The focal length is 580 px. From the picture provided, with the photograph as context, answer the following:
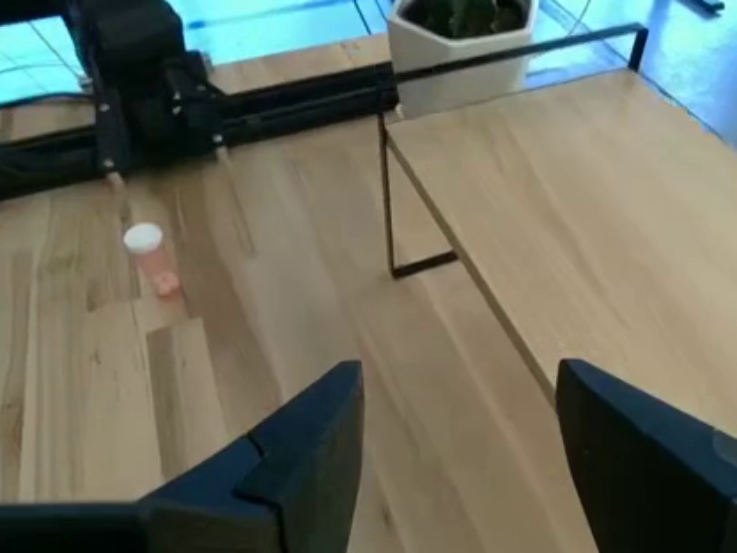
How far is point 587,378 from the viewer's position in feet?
0.302

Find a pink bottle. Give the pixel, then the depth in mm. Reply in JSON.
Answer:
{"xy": [155, 261], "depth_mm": 470}

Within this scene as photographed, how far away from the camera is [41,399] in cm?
43.3

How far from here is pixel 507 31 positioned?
1.699 feet

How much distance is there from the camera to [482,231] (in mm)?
312

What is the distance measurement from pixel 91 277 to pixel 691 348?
469mm

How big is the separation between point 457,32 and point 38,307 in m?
0.427

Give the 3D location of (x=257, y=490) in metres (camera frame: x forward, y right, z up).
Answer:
(0.061, -0.012, -0.022)

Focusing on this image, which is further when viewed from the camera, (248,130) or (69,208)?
(248,130)

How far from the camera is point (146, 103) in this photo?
1.908 feet

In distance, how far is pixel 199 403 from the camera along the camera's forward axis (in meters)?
0.422

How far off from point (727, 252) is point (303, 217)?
36.2 centimetres

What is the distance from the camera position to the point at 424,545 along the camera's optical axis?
1.127 feet

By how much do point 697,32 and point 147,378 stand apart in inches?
113.50

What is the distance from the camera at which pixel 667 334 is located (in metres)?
0.261

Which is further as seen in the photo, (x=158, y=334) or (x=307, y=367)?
(x=158, y=334)

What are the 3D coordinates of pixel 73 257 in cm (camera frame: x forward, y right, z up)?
(53.2, -26.1, 1.6)

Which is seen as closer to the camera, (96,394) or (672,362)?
(672,362)
